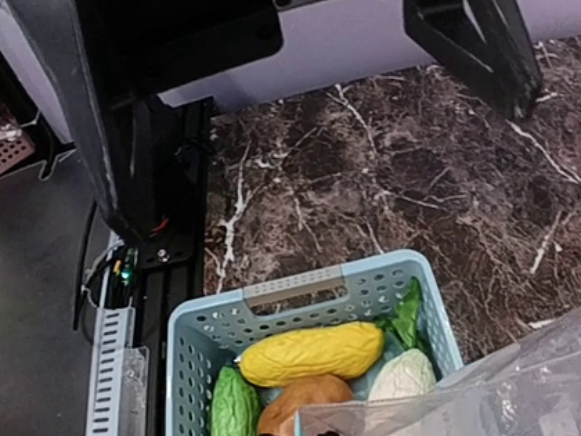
1. Report the depth value at the point at (396, 198). Use inches.
19.6 in.
2. which is nearer, the point at (235, 104) or the point at (473, 146)
The point at (473, 146).
3. Say how far the point at (186, 353) is from the point at (473, 146). Use inches.
15.2 in.
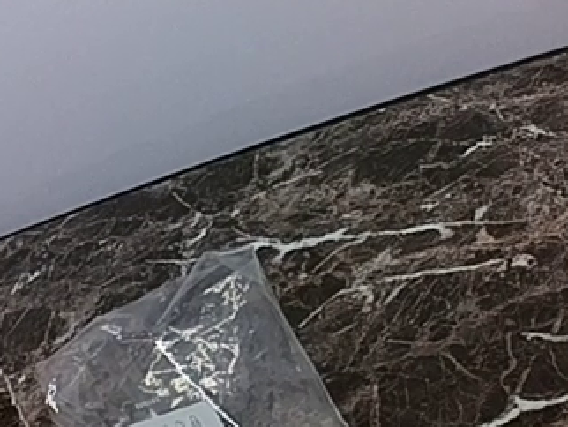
4. Report the depth value at the point at (560, 251). Use inches.
14.3 in.
5. which is nearer, the point at (13, 260) or the point at (404, 62)
The point at (404, 62).
6. Say how far the point at (560, 251) is from the point at (13, 260). Use inches.
23.1 in.
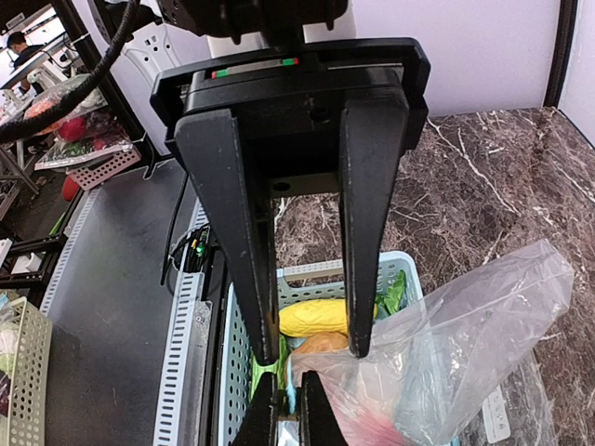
7. Report the depth value at the point at (79, 320). Use inches.
19.1 in.
8. which is nearer, the point at (38, 284) or the point at (364, 282)
The point at (364, 282).
9. Say how far the point at (486, 137) is from the point at (38, 284). Use inches.
39.5 in.
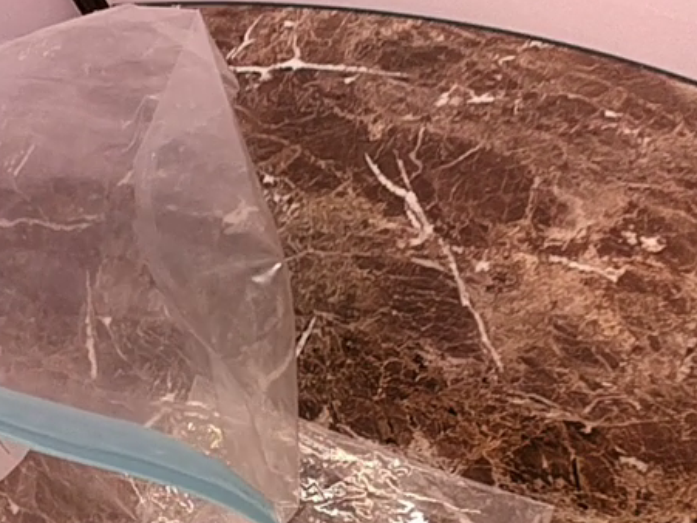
10. Report the depth value at the point at (526, 215). Use inches.
12.2 in.
11. which is nearer, the point at (221, 191) or the point at (482, 242)
The point at (482, 242).
12. Say how far the point at (482, 242) is from the point at (554, 328). Use inches.
2.6 in.
